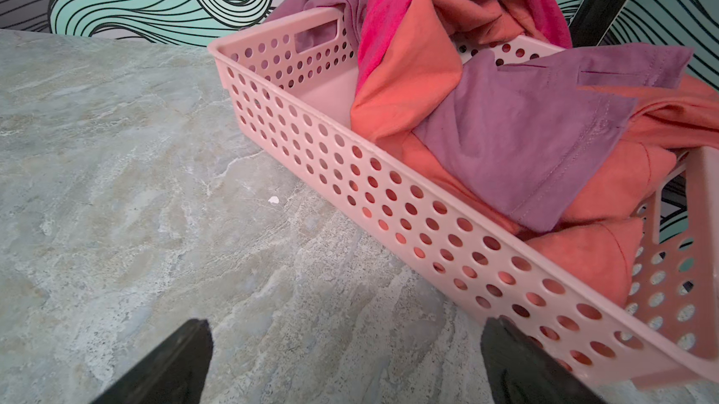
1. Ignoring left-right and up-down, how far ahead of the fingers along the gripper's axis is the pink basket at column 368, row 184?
It's 9.7 centimeters.
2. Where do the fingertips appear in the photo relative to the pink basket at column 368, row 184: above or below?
The fingertips appear below the pink basket at column 368, row 184 in the photo.
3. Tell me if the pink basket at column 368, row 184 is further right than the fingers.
yes
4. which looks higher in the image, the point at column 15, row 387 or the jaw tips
The jaw tips are higher in the image.
